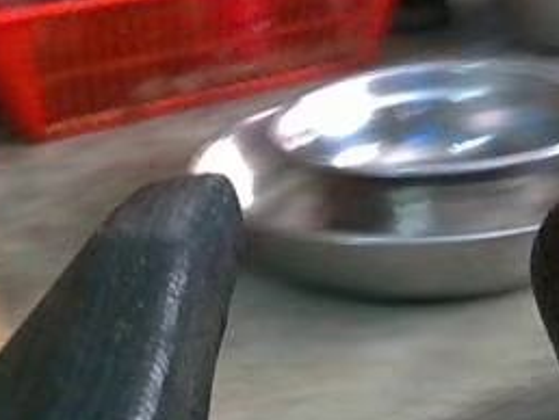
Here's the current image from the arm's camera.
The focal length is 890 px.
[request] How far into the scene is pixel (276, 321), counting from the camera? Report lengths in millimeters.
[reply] That's 313 mm.
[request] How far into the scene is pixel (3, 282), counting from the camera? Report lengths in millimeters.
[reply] That's 369 mm.
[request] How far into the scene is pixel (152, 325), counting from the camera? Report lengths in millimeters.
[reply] That's 68 mm.
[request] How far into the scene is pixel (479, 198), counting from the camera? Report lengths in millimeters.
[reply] That's 319 mm.
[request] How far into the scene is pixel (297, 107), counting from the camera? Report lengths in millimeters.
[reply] That's 384 mm.
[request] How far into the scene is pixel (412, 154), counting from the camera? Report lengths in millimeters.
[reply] That's 399 mm.
